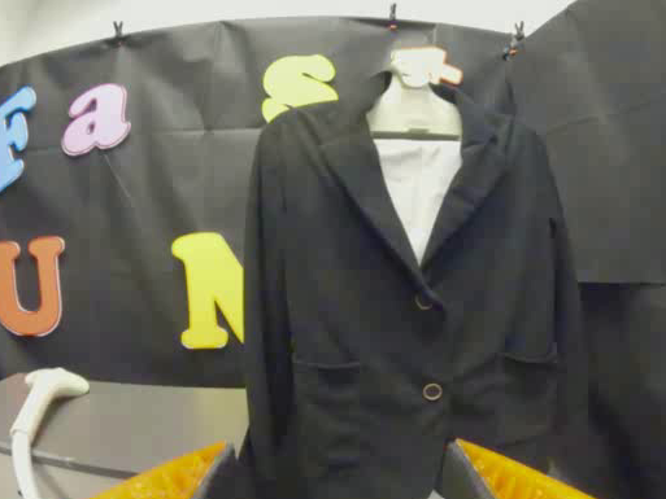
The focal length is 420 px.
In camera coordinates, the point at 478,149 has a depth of 521 millimeters.
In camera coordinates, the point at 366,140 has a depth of 522 millimeters.
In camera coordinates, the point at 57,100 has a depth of 927 millimeters.
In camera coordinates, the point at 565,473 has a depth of 533 millimeters.
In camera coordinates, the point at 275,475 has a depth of 496 millimeters.
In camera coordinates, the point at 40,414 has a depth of 442 millimeters.
